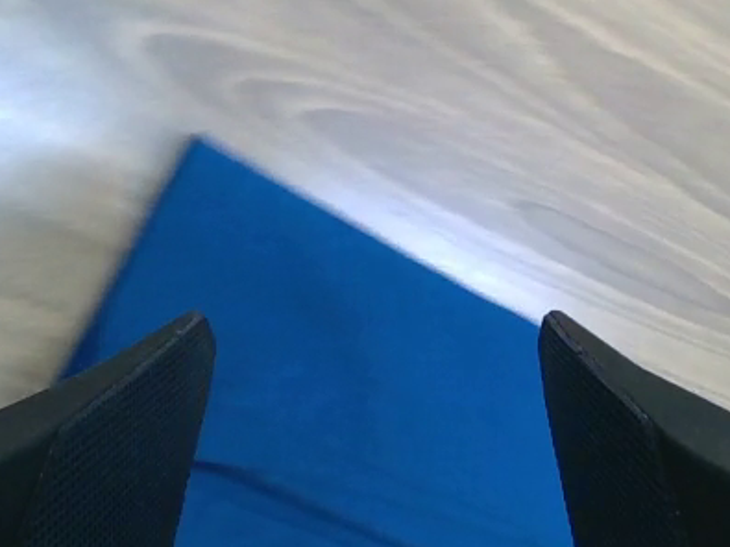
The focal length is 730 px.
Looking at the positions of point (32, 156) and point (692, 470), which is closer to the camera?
point (692, 470)

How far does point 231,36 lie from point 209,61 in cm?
1.2

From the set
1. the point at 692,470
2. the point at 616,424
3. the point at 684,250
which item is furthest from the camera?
the point at 684,250

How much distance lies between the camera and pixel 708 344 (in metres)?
0.35

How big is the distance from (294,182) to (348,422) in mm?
91

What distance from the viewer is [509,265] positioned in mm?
296

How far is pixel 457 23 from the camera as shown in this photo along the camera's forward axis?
274 millimetres

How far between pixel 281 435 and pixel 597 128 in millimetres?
183

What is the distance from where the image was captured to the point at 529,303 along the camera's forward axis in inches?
11.89

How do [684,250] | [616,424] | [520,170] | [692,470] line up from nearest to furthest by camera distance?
[692,470], [616,424], [520,170], [684,250]

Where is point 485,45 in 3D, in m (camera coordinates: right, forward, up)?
(0.048, 0.280, 0.090)

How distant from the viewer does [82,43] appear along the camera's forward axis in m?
0.23

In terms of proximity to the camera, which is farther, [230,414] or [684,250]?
[684,250]

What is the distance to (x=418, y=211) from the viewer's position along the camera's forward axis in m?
0.28

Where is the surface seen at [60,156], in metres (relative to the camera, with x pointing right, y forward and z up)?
(-0.095, 0.228, 0.037)

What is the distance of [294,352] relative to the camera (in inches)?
10.35

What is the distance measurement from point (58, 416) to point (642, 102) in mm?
289

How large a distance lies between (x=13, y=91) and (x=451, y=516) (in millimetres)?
223

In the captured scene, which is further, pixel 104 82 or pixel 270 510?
pixel 270 510

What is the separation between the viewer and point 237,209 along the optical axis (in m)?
0.25

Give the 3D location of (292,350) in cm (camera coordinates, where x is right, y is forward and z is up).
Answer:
(-2.6, 26.2, -2.7)

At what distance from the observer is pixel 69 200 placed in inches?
9.06

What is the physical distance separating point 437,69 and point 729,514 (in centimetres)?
23.2
